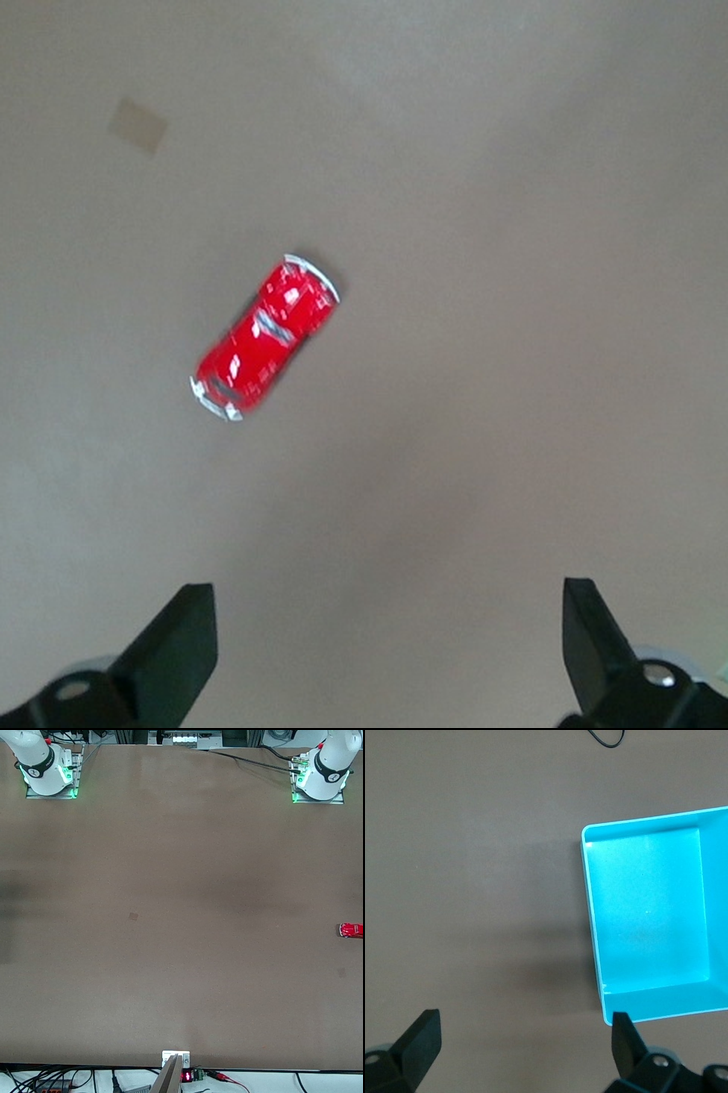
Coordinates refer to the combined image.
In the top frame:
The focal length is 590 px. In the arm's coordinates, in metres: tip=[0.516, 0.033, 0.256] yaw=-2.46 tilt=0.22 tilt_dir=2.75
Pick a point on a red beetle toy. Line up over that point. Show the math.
Red beetle toy: pixel (264, 337)
Where the gripper would land: (373, 357)
Offset right in the picture ≈ -0.070 m
Offset up in the picture ≈ 0.020 m
Picture right, in the arm's axes = (cos(yaw), sin(yaw)) = (cos(-2.46), sin(-2.46)) = (-0.777, -0.630)
Picture up, in the arm's axes = (-sin(yaw), cos(yaw)) = (0.630, -0.777)
Move = offset right × picture right + offset up × picture up = -0.070 × (-0.777, -0.630) + 0.020 × (0.630, -0.777) = (0.067, 0.029) m
New position = tip + move = (0.516, 0.033) + (0.067, 0.029) = (0.583, 0.062) m
Length of the move = √(0.067² + 0.029²) = 0.073 m
Already lined up (within 0.02 m)? 0.073 ≥ 0.02, so no
